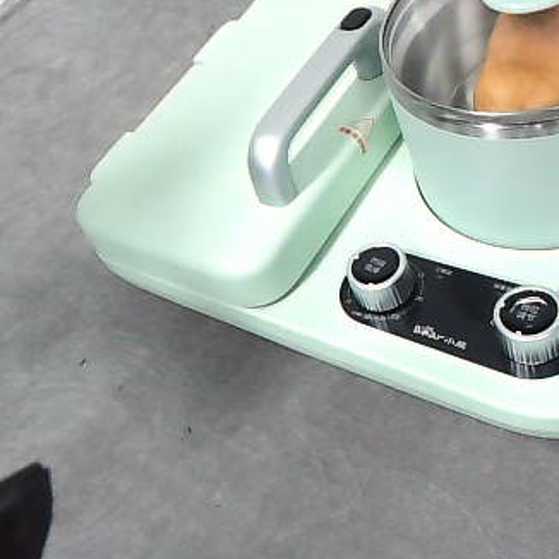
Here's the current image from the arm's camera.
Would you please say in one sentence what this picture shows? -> The picture shows a mint-green cooking appliance with a handled cover, a pot and control knobs, resting on a grey surface.
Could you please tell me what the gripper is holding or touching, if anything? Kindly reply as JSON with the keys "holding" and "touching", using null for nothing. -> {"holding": null, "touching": null}
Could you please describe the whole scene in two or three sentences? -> A mint-green countertop cooking appliance sits on a grey surface, with a large cover with a silver handle on the left and a matching metal-rimmed pot on the right. Two black and silver knobs are set in a black control panel along the front. A dark shape, probably part of the gripper, shows at the lower left edge.
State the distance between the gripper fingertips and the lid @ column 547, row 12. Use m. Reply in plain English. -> approx 0.313 meters
